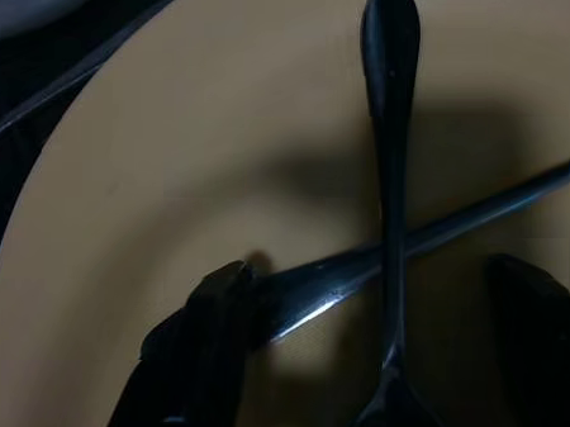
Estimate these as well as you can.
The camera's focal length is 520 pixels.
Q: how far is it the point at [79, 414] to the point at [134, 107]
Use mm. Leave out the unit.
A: 74
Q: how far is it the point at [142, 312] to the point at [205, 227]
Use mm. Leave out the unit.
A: 25
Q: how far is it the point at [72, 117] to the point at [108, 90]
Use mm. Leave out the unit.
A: 11
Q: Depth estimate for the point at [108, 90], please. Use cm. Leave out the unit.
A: 13.6
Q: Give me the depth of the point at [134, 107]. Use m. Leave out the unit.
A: 0.136
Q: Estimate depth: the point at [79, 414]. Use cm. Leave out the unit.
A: 11.9
